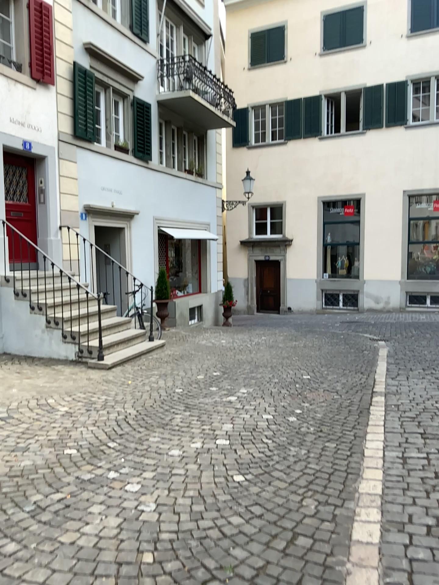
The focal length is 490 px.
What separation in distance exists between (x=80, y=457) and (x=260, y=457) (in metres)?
1.36

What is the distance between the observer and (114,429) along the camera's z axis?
14.0 ft

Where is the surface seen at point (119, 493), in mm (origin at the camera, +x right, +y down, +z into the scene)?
(-634, 1267, 3029)

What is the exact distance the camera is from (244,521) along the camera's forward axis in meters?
2.73

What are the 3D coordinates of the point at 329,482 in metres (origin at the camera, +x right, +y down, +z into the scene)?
(0.73, 1.28, 3.25)

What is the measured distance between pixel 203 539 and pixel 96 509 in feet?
2.28

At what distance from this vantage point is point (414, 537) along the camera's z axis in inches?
100

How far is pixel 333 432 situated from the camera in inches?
167

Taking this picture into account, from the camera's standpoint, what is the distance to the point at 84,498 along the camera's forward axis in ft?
9.72

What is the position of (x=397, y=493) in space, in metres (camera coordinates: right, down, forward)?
(1.11, 1.27, 3.04)

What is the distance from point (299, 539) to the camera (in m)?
2.55

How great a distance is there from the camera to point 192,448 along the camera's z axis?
12.6ft

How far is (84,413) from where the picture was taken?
473 centimetres

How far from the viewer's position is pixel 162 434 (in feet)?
13.6
